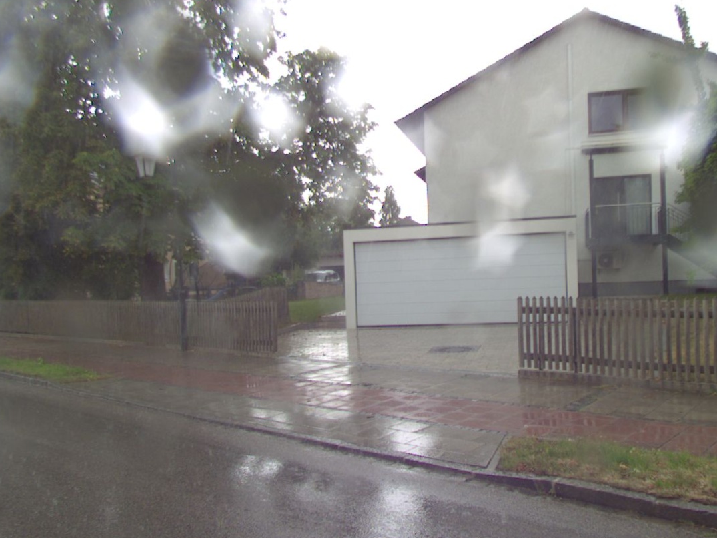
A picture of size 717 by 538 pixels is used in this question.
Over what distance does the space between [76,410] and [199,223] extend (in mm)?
10833

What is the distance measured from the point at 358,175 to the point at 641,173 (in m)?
9.35

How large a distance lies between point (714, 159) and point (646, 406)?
5156 mm

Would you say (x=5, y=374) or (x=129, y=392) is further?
(x=5, y=374)

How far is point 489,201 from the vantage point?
22.7 meters

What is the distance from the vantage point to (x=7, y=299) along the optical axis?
2334 cm

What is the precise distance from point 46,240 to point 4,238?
166 cm

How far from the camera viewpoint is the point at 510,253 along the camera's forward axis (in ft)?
54.8

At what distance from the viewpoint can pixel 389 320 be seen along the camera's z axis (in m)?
17.5

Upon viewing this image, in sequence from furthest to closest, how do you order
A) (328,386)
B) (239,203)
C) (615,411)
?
(239,203) > (328,386) > (615,411)

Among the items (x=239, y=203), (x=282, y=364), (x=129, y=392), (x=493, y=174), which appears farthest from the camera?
(x=493, y=174)

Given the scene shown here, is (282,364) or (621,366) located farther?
(282,364)

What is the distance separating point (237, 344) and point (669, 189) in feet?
49.9

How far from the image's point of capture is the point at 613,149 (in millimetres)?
21661

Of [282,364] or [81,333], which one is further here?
[81,333]

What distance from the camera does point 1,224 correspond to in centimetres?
2108

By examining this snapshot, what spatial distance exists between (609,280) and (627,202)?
2.57 metres

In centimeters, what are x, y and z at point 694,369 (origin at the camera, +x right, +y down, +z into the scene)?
(400, 116, 766)

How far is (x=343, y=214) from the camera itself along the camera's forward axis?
789 inches

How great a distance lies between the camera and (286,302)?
59.8 feet

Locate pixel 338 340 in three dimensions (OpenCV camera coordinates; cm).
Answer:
(-44, 161, 1531)

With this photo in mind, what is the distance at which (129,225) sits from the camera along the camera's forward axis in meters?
18.5

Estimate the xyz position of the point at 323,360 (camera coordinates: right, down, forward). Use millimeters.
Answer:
(-639, 1665, 12455)
